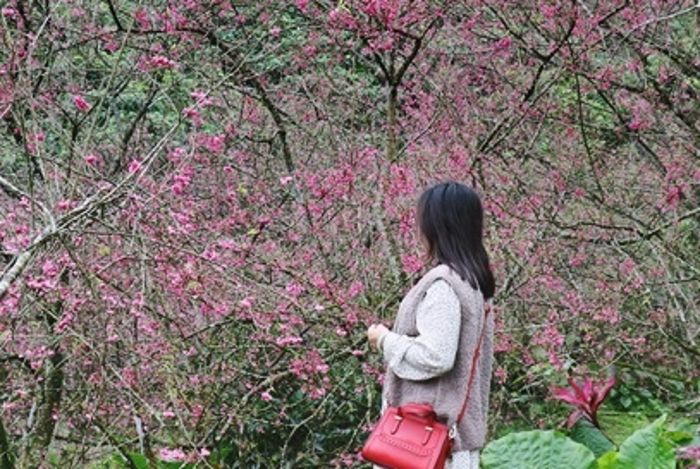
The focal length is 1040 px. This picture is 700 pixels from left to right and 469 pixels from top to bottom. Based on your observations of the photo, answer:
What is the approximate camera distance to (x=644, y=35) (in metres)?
5.05

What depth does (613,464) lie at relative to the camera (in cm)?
336

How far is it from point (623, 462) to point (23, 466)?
221cm

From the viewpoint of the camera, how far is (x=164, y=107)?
537 cm

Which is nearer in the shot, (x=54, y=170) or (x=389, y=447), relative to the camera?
(x=389, y=447)

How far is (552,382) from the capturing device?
174 inches

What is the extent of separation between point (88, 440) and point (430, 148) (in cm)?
195

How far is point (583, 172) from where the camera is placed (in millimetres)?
5154

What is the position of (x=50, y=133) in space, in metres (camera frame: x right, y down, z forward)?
(-1.39, -0.47, 4.80)

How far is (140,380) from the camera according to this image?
377 centimetres

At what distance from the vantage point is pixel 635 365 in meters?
4.80

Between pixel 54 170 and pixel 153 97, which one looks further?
pixel 153 97

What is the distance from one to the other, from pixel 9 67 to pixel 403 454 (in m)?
2.42

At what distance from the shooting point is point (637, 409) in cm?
567

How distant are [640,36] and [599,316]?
4.76 feet

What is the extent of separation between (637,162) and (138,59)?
101 inches

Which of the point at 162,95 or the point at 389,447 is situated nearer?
the point at 389,447

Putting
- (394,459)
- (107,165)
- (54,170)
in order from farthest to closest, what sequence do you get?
(107,165) > (54,170) > (394,459)

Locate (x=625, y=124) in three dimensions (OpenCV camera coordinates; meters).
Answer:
(1.39, -0.56, 5.21)

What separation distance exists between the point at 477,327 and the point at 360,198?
5.61 ft

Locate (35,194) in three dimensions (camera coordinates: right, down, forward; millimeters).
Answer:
(-1161, -147, 3835)

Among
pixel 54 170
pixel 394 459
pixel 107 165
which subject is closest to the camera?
pixel 394 459

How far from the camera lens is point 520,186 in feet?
15.8
